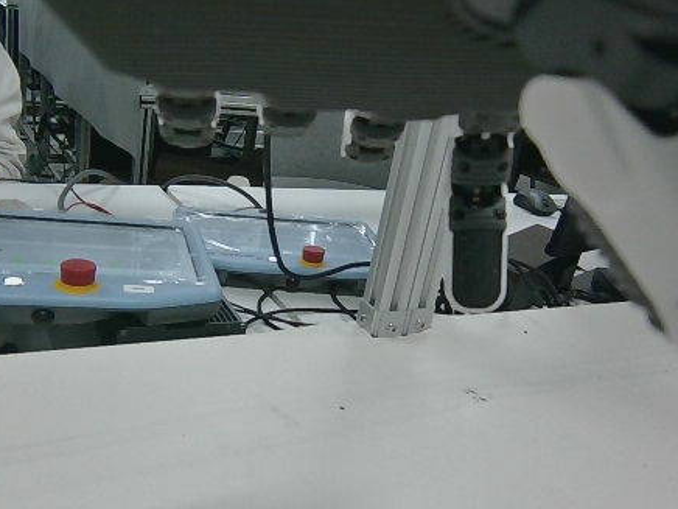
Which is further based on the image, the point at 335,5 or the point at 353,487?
the point at 353,487

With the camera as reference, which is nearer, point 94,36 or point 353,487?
point 94,36

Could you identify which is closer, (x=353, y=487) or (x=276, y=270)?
(x=353, y=487)

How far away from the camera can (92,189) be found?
1159 millimetres

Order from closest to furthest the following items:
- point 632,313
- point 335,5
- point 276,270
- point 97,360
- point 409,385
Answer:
point 335,5
point 97,360
point 409,385
point 632,313
point 276,270

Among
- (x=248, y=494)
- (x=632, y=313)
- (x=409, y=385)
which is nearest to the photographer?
(x=248, y=494)

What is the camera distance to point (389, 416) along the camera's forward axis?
1.711 feet

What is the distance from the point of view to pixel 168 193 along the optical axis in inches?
47.18

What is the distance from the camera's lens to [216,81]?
10.4cm

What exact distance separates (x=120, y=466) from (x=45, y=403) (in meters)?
0.08

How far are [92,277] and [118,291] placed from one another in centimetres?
2.4

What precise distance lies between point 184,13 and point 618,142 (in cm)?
5.5

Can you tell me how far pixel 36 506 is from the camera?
14.68 inches

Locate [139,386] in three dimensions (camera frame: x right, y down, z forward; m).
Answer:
(-0.140, 0.093, 0.497)

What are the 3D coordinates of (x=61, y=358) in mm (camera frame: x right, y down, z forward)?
(-201, 75, 510)

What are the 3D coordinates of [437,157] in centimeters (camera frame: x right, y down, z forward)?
(8.1, -7.9, 59.7)

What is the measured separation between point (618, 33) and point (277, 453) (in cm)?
41.1

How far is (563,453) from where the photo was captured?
518 mm

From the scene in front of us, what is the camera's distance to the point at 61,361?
0.51 m

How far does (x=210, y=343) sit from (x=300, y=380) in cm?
8.3

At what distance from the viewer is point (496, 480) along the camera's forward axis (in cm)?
47.4

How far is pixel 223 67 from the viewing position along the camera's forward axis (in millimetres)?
101
